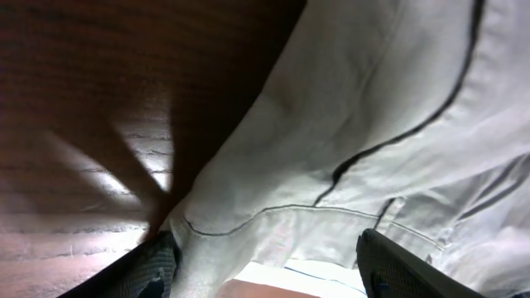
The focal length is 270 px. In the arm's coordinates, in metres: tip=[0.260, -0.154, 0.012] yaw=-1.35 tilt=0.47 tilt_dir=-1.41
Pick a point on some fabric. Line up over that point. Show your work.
Fabric: at (383, 124)
Going straight down, the gripper lands at: (252, 224)
Error right in the image ≈ 0.043 m
Error up in the image ≈ 0.041 m
Image right, in the arm's axes = (cos(yaw), sin(yaw)) = (cos(-1.35), sin(-1.35)) = (0.219, -0.976)
Image up, in the arm's axes = (-sin(yaw), cos(yaw)) = (0.976, 0.219)
Move = error right × image right + error up × image up = 0.043 × (0.219, -0.976) + 0.041 × (0.976, 0.219) = (0.049, -0.033) m
New position = tip + move = (0.260, -0.154) + (0.049, -0.033) = (0.309, -0.187) m
Length of the move = √(0.049² + (-0.033)²) = 0.059 m
Lined up before the move (within 0.02 m)? 0.059 ≥ 0.02, so no
